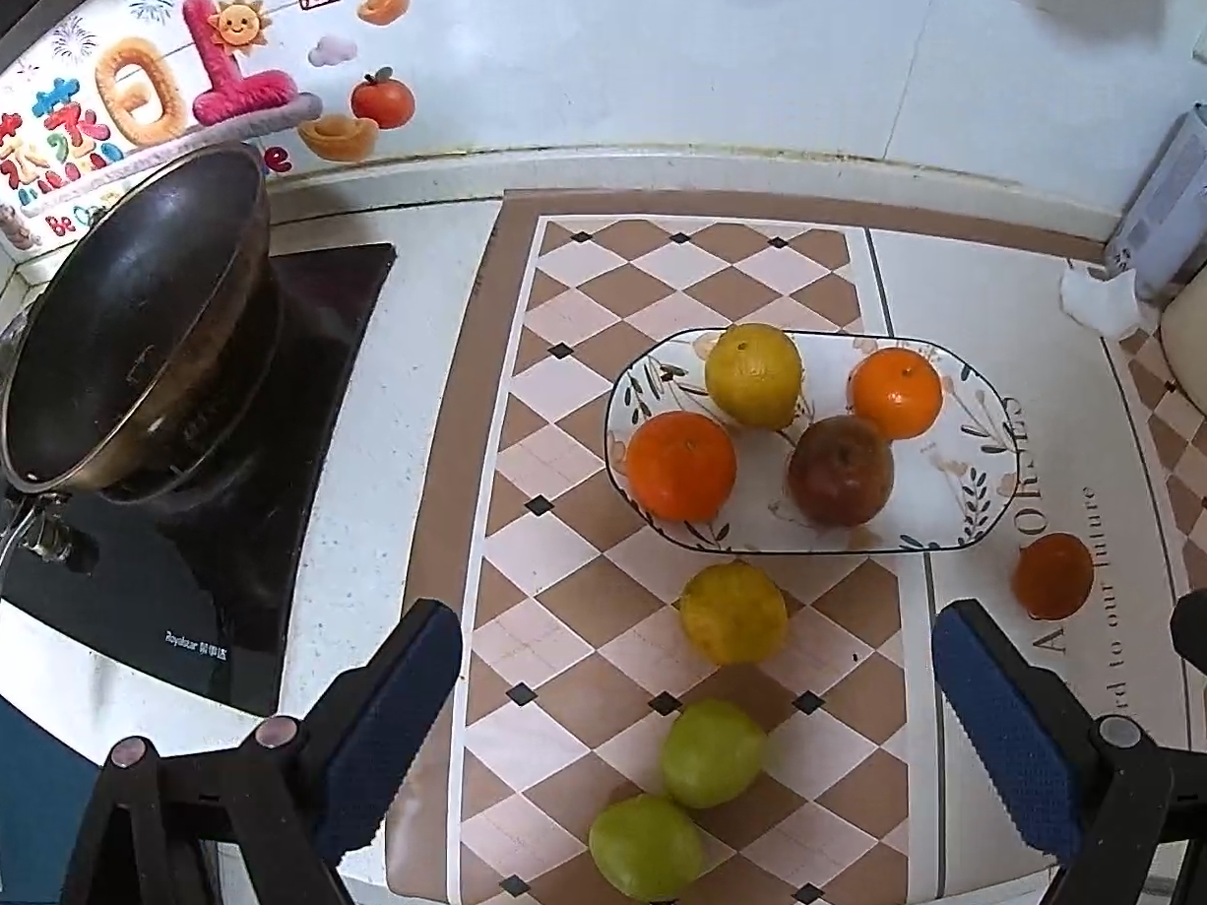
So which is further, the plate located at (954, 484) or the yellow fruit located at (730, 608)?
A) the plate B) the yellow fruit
A)

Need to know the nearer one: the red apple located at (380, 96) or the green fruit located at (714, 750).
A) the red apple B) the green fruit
B)

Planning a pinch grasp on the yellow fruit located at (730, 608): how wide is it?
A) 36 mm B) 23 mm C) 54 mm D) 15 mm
C)

